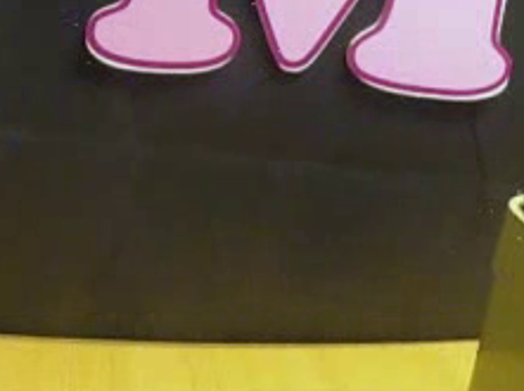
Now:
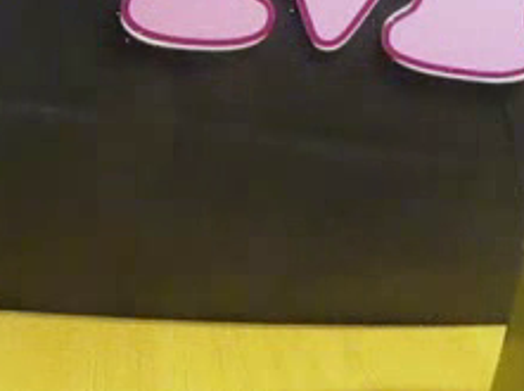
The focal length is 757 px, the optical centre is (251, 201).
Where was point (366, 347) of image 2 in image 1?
[339, 365]
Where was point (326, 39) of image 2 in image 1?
[291, 59]
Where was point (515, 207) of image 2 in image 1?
[484, 225]
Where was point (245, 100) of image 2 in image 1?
[210, 122]
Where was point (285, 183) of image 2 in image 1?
[254, 203]
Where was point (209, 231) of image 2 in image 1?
[179, 251]
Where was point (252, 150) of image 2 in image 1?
[220, 170]
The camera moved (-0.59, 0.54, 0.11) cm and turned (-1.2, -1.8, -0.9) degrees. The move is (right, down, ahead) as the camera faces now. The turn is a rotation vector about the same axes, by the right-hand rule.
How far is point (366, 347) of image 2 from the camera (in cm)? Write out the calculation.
Match in image 1: (339, 365)
Lens distortion: too large to triangulate
Depth ≈ 74.4 cm
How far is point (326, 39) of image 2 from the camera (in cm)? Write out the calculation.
Match in image 1: (291, 59)
Lens distortion: too large to triangulate
Depth ≈ 55.5 cm
